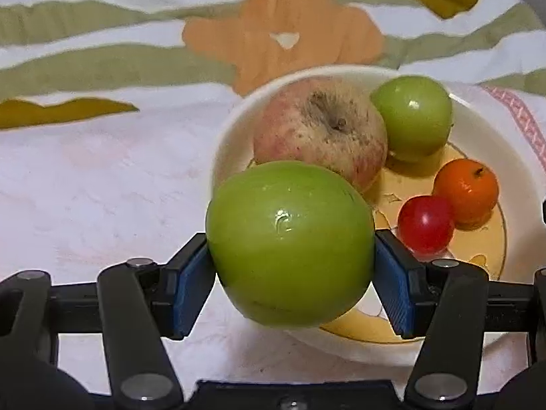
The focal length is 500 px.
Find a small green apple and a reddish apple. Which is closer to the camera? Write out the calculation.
Small green apple: pixel (412, 117), depth ≈ 28.7 cm
Reddish apple: pixel (319, 130), depth ≈ 24.4 cm
Depths: 24.4 < 28.7
Closer: reddish apple
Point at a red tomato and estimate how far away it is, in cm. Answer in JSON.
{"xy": [426, 223], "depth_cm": 25.7}
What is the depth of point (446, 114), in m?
0.29
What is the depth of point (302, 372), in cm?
22.3
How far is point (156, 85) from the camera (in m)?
0.60
